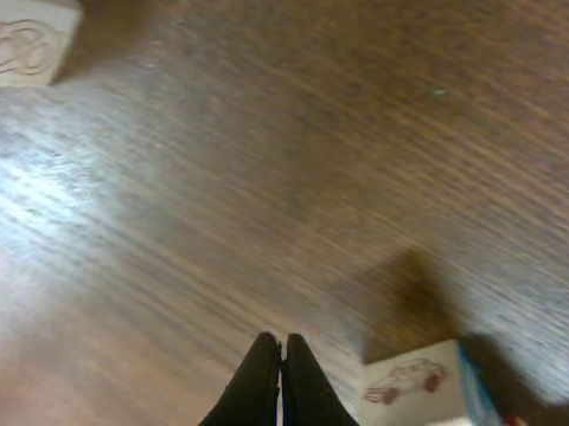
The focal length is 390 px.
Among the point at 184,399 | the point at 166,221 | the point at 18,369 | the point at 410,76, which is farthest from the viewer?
the point at 18,369

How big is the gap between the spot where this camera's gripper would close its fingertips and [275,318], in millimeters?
31

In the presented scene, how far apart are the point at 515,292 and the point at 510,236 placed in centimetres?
1.6

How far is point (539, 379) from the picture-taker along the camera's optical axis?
4.23 inches

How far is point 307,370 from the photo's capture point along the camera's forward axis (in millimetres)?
72

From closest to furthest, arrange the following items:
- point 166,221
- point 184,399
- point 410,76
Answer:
point 410,76 → point 166,221 → point 184,399

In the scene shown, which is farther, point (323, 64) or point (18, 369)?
point (18, 369)

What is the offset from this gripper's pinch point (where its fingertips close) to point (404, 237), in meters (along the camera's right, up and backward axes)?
(0.035, 0.028, -0.011)

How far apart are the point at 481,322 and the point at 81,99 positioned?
138 millimetres

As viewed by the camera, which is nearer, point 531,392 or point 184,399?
point 531,392

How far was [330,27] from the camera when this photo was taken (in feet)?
0.314

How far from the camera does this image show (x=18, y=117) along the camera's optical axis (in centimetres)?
13.1

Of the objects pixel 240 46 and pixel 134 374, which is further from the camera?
pixel 134 374

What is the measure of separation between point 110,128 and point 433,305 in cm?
11.2

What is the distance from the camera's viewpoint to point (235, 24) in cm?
10.2

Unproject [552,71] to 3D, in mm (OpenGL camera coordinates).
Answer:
(60, 32, -86)

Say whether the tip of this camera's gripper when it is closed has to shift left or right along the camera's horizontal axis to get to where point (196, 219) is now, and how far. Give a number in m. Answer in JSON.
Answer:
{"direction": "left", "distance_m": 0.027}

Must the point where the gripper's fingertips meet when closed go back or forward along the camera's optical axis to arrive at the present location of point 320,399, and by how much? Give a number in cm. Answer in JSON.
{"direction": "back", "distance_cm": 3.3}

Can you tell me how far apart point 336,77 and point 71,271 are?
0.393ft

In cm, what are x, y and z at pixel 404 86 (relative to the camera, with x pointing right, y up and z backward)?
(3.0, 3.1, -9.5)

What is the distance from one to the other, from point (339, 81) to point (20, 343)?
0.174m

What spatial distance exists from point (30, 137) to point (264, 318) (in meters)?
0.103

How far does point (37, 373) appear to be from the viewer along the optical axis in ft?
0.556

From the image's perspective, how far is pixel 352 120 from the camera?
10.1 centimetres

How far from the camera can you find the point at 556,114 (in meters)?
0.088

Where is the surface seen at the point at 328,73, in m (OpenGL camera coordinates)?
(0.011, 0.036, -0.099)

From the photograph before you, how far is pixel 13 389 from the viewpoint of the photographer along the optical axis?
17.8 centimetres
